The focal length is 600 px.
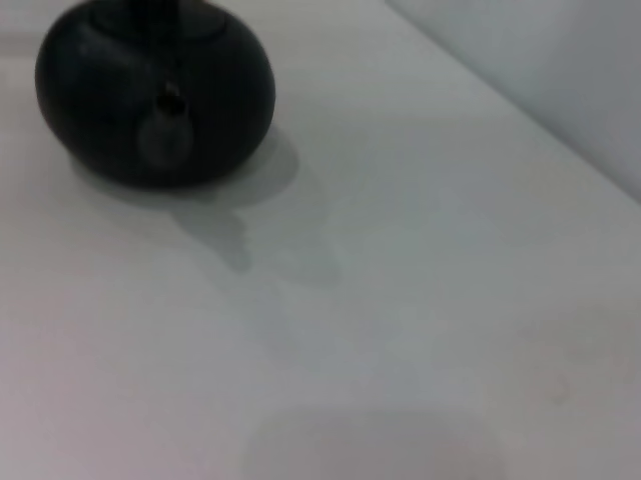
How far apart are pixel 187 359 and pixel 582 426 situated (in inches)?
6.62

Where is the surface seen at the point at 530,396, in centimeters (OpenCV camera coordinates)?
(8.8, 6.7, 26.5)

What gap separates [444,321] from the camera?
0.293 meters

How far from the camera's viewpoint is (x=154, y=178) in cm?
32.1

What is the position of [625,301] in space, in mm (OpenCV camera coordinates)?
(158, 32, 324)

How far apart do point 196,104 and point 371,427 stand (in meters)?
0.172

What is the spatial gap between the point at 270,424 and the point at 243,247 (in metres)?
0.106

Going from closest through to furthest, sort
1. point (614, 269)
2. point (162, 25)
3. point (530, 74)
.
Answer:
1. point (162, 25)
2. point (614, 269)
3. point (530, 74)

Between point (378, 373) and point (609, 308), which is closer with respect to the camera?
point (378, 373)

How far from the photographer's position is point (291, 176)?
37.1cm

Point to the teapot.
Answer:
[155, 95]

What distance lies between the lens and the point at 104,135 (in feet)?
0.974

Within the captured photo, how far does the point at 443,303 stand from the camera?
0.303 meters

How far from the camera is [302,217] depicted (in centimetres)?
34.1

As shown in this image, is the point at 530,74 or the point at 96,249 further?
the point at 530,74

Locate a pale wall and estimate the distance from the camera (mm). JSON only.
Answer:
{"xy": [561, 71], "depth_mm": 449}

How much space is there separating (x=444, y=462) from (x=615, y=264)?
0.585 ft

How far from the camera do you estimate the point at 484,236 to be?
13.79 inches

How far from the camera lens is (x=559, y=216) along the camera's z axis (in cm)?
37.7
